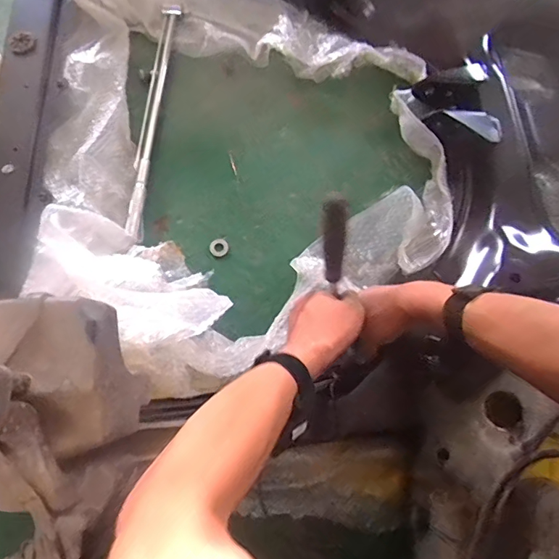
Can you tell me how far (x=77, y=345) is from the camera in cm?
35.2

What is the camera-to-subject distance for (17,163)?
25.63 inches

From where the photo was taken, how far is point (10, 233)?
2.036ft

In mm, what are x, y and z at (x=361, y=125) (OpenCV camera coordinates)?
(140, -267, 758)

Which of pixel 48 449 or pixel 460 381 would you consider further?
pixel 460 381

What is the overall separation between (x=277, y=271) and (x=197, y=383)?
0.205m

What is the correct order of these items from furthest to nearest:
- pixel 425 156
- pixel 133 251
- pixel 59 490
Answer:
pixel 425 156 > pixel 133 251 > pixel 59 490

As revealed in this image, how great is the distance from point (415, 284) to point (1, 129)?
660mm

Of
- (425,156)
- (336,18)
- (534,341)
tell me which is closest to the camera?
(534,341)

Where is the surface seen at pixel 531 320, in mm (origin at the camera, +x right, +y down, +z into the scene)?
(212, 34, 391)

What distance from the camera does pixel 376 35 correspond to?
2.866 feet

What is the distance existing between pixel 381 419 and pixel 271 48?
618 millimetres

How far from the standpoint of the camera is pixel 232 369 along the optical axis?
0.536m

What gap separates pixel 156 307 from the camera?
52.9cm

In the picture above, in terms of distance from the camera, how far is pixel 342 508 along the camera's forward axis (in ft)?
1.898

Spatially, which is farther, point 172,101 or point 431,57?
point 431,57

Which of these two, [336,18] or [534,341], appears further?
[336,18]

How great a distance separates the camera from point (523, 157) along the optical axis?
2.303ft

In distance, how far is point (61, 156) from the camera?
68.2 cm

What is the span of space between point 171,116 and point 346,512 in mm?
661

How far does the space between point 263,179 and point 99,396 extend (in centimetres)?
45.5

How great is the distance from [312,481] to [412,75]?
66.0 cm

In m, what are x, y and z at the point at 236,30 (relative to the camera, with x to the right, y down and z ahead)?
(-0.079, -0.457, 0.784)
